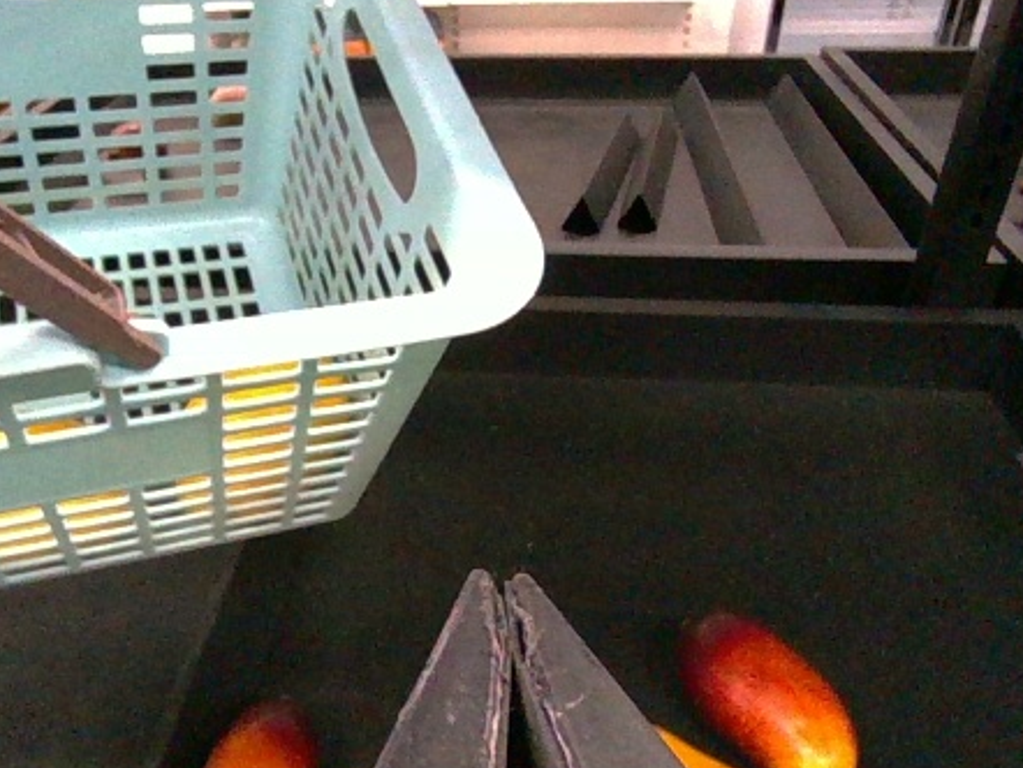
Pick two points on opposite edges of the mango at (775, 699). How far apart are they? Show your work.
Real size ≈ 5.9 cm
Edges: (736, 744), (807, 665)
Size in pixels = √((807 - 736)² + (744 - 665)²) = 106 px
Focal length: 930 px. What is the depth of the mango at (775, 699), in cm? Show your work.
Distance from the camera = focal length × real size / size in pixels = 930 × 5.9 / 106 = 51.8 cm
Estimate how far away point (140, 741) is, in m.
0.539
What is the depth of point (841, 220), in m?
1.069
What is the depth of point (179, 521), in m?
0.360
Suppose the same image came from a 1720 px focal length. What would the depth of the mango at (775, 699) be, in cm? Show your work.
Distance from the camera = focal length × real size / size in pixels = 1720 × 5.9 / 106 = 95.7 cm
